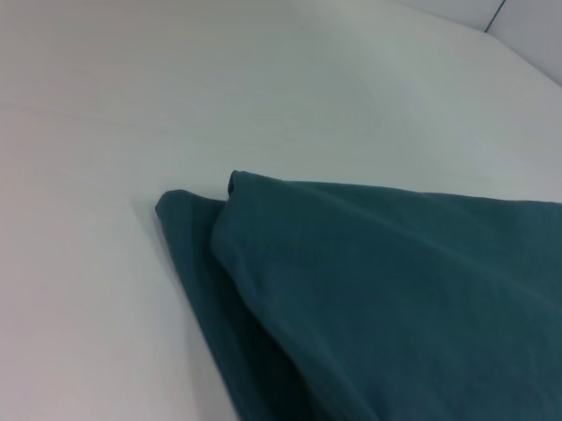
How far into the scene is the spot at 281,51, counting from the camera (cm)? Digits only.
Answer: 60.2
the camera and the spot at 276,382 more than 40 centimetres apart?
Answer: No.
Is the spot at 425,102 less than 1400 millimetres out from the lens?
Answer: Yes.
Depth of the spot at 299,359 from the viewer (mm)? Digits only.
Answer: 254
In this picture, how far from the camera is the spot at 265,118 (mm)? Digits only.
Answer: 454
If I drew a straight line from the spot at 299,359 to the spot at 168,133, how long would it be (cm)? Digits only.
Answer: 19.5
